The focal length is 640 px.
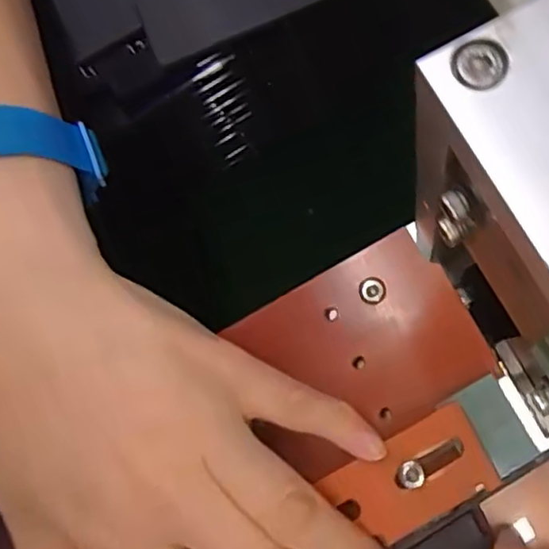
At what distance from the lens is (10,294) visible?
0.701 ft

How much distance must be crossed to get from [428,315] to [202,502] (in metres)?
0.095

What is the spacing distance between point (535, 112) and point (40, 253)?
0.558ft

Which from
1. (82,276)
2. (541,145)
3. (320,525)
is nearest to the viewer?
(541,145)

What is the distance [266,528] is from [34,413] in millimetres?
75

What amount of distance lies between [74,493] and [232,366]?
5.4 centimetres

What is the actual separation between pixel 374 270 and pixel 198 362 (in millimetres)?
69

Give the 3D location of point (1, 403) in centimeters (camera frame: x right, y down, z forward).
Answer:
(-7.7, 3.5, 21.3)

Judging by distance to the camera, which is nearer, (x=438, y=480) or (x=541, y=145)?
(x=541, y=145)

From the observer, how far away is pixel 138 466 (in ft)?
0.661

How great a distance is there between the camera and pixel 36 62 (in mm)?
325

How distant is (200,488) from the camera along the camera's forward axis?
203 millimetres

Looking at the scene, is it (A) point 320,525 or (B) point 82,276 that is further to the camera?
(B) point 82,276

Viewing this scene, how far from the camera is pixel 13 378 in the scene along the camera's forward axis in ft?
0.688

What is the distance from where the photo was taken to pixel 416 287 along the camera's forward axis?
23.3cm

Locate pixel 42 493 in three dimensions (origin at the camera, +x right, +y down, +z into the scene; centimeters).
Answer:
(-6.4, 6.1, 21.1)

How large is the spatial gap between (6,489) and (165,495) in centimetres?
5.2

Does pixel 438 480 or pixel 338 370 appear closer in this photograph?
pixel 438 480

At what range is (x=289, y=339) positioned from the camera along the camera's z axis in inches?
9.42

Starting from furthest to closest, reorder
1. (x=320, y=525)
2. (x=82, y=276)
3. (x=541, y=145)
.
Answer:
(x=82, y=276) → (x=320, y=525) → (x=541, y=145)

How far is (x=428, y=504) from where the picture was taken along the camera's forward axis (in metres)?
0.212

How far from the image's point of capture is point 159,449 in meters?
0.201

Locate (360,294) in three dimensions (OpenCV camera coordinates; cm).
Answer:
(3.3, 0.7, 23.6)
